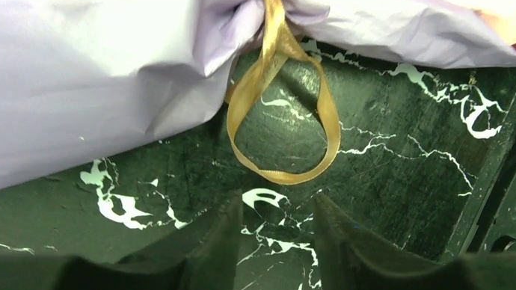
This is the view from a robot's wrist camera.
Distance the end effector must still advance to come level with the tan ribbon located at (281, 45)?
Around 1.3 inches to go.
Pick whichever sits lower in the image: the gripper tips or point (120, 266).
Point (120, 266) is lower in the image.
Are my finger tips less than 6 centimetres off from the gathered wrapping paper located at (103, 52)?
No.
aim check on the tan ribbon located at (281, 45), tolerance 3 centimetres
No.
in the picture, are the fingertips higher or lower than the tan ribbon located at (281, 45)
In the picture, the fingertips appear lower than the tan ribbon located at (281, 45).
